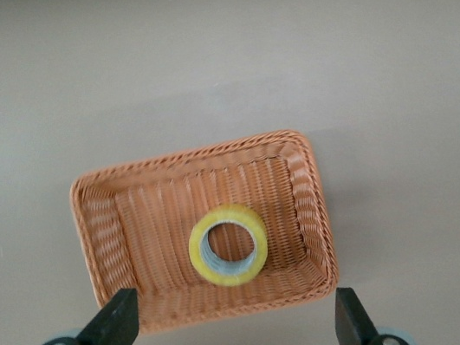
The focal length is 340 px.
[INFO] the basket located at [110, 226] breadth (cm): 24
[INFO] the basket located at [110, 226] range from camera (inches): 20
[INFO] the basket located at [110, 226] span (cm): 34
